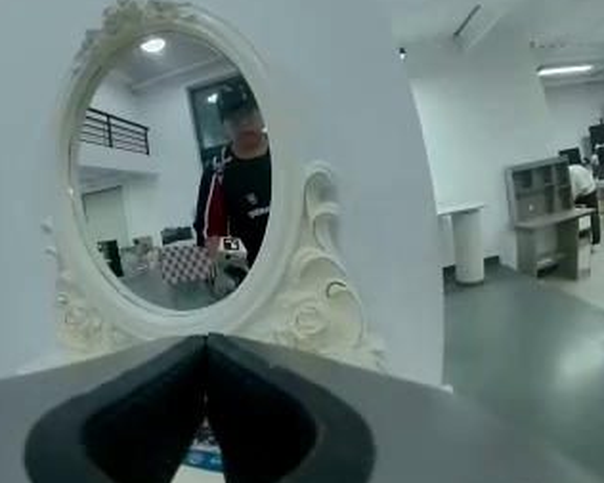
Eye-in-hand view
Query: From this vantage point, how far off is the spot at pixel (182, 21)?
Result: 0.390 m
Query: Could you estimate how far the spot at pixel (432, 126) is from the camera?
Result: 3.026 m
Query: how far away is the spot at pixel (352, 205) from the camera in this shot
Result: 0.482 m
